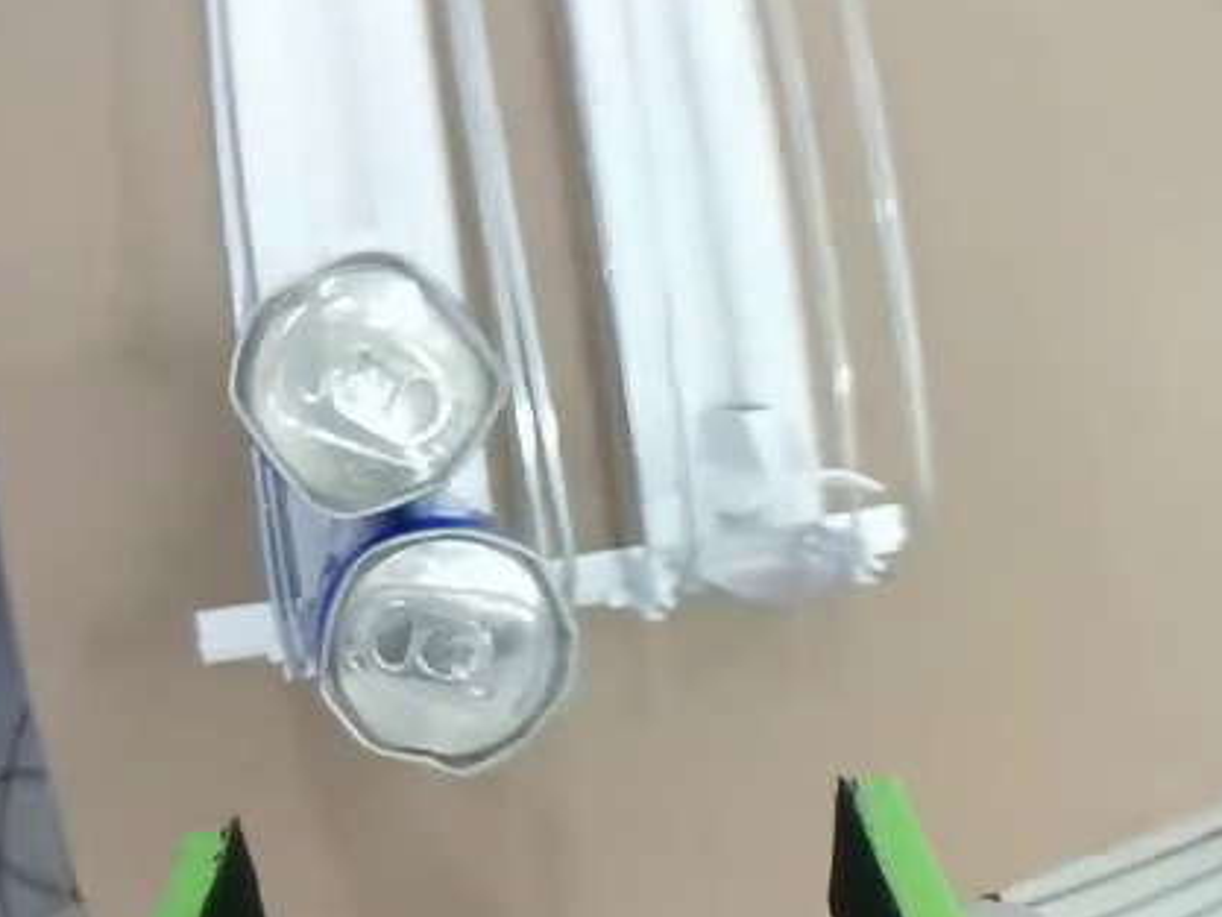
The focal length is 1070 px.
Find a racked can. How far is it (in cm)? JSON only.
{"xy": [364, 370], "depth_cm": 20.6}
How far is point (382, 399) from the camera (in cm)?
20.7
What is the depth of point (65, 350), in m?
0.331
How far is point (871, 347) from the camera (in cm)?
37.0
